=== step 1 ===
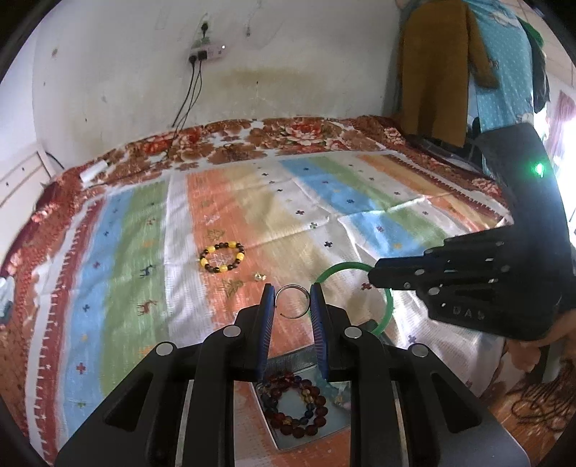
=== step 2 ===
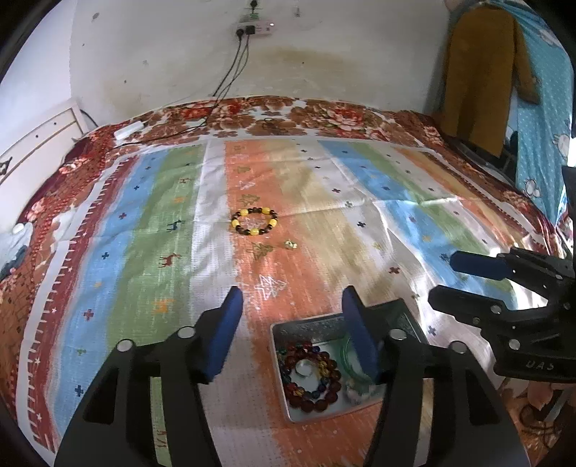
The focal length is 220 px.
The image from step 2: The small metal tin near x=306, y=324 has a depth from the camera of 18.9 cm.
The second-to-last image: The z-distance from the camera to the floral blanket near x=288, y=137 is 92.4 cm.
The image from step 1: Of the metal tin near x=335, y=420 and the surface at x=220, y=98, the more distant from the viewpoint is the surface at x=220, y=98.
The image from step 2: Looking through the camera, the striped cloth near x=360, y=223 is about 40.0 cm away.
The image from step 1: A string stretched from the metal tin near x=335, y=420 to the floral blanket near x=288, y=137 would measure 99.5 cm.
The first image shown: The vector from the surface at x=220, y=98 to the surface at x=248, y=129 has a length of 22.3 cm.
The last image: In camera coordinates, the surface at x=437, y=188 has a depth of 57.0 cm.
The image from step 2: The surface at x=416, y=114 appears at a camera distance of 99.0 cm.
